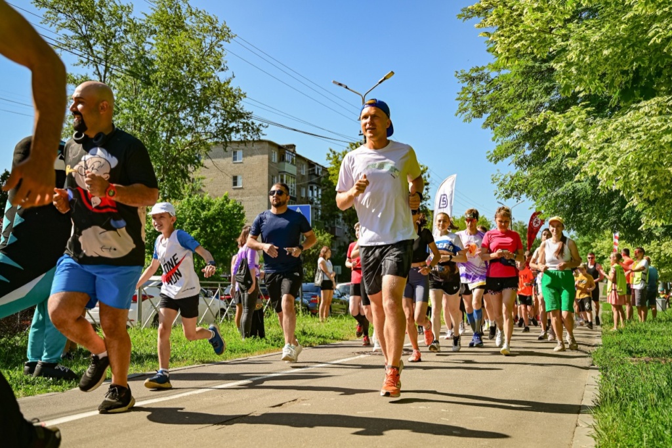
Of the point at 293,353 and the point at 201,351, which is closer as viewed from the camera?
the point at 293,353

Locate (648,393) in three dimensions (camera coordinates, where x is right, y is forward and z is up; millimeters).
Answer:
(2359, 5234, -1280)

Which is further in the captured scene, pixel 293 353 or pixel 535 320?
pixel 535 320

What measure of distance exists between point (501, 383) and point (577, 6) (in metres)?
12.8

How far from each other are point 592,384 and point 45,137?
6038mm

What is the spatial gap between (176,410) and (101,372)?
27.1 inches

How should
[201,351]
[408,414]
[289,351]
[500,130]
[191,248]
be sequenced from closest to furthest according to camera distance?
[408,414] → [191,248] → [289,351] → [201,351] → [500,130]

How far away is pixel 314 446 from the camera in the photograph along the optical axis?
156 inches

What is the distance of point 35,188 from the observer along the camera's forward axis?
217cm

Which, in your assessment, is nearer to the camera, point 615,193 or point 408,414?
point 408,414

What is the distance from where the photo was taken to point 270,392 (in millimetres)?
6047

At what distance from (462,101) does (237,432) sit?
28107mm

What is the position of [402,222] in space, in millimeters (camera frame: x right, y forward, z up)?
(555, 5773, 11)

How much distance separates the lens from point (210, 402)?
5539mm

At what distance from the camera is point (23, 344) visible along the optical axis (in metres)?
9.43

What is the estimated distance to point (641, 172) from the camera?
1217 cm

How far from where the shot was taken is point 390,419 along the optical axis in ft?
15.5

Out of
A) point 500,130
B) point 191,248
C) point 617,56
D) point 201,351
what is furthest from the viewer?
point 500,130

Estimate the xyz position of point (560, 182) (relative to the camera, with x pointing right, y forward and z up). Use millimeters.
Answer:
(8613, 26609, 1589)

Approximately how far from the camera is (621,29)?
12.2 metres

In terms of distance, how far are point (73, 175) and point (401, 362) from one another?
292 cm

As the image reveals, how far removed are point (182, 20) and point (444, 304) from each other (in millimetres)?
32937

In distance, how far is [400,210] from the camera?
19.0ft
